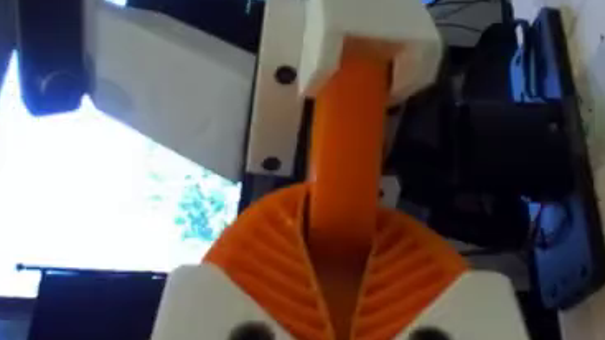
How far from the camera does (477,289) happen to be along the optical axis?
127mm

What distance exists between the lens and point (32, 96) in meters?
0.262

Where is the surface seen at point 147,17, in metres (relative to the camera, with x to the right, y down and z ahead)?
(-0.065, -0.064, 0.257)

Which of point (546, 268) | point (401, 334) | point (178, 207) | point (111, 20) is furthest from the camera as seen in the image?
point (178, 207)

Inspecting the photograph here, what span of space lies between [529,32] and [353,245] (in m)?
0.345

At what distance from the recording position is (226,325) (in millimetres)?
114

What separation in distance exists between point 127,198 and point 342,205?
236.9 centimetres

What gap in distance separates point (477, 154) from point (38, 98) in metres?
0.244

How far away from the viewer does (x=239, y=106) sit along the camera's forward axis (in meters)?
0.237

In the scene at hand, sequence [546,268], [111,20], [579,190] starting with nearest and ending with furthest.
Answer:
[111,20] < [579,190] < [546,268]

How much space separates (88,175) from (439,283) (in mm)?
2458

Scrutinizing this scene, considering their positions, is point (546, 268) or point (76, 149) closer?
point (546, 268)

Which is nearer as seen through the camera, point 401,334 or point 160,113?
point 401,334

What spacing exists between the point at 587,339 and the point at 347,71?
0.281 meters

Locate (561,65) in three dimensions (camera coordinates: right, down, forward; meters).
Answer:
(0.169, -0.068, 0.388)

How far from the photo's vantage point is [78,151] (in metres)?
2.467

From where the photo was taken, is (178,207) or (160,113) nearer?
(160,113)

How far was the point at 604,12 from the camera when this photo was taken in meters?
0.352

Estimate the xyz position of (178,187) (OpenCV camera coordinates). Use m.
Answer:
(-0.496, 0.070, 2.447)

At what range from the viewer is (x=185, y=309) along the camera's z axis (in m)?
0.118

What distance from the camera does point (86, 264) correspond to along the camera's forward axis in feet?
7.485

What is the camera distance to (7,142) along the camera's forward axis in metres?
2.449

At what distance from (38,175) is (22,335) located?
0.648 m
